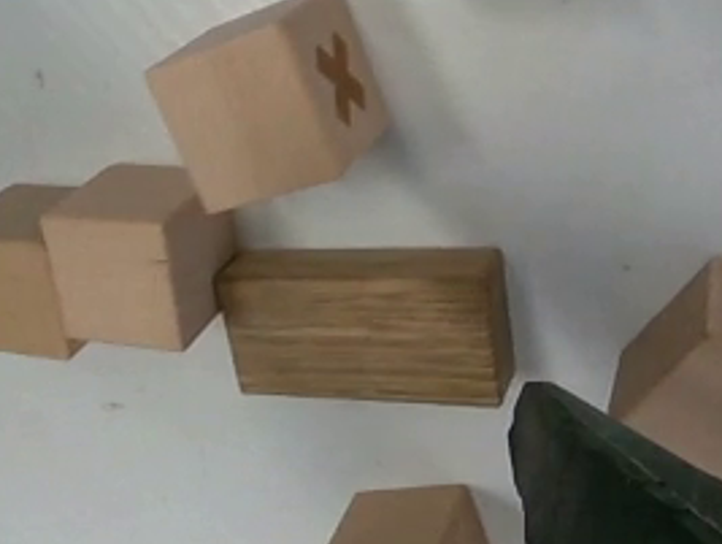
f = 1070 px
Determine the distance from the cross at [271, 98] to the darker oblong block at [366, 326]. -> The cross at [271, 98] and the darker oblong block at [366, 326] are 56 mm apart.
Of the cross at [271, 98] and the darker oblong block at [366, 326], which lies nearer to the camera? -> Between the cross at [271, 98] and the darker oblong block at [366, 326], the one more in the foreground is the cross.
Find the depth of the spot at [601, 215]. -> The spot at [601, 215] sits 209 mm from the camera.
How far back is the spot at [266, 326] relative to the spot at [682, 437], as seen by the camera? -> From the viewpoint, the spot at [266, 326] is farther than the spot at [682, 437] by approximately 37 mm.
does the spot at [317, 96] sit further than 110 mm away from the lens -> yes
